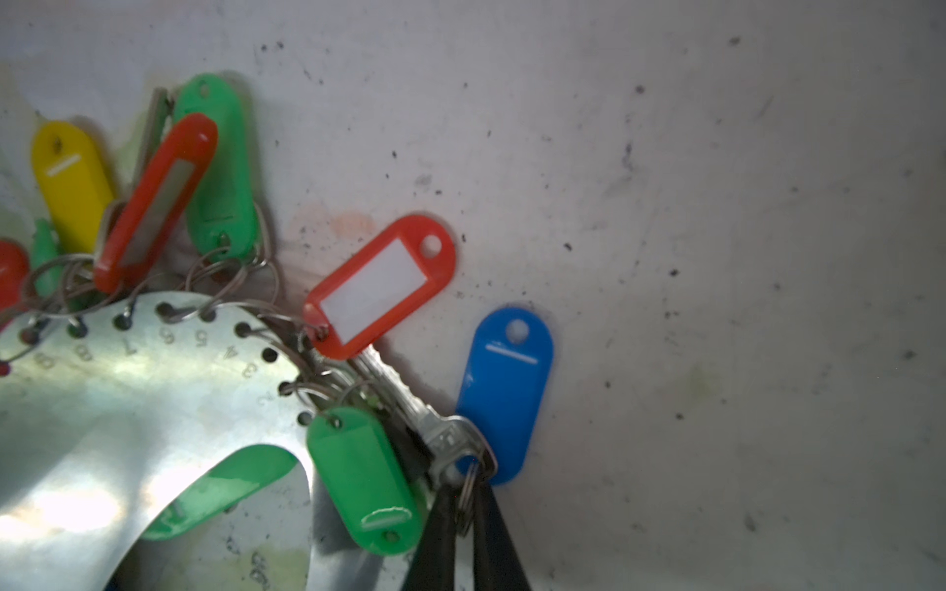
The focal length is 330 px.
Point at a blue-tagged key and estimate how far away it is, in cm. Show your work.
Position in the image: (510, 353)
Opposite edges: (462, 384), (539, 404)
Size in pixels = sqrt((539 - 462)^2 + (404 - 384)^2) = 80 px
Actual size ≈ 2.2 cm
Depth = focal length * actual size / size in pixels = 330 * 2.2 / 80 = 9.1 cm
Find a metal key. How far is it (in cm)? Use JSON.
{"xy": [451, 436], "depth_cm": 9.4}
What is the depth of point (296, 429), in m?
0.095
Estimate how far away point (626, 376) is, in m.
0.090
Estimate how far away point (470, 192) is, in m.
0.091
